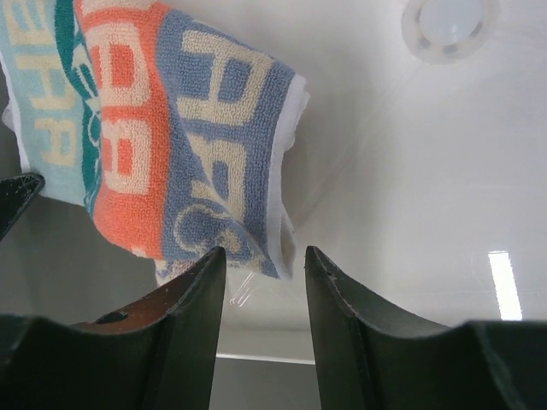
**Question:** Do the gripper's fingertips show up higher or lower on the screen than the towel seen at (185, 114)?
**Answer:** Lower.

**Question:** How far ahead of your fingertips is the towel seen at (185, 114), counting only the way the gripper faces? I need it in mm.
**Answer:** About 48 mm.

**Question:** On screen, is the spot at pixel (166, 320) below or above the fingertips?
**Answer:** Below.

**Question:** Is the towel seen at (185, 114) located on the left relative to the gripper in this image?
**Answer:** yes

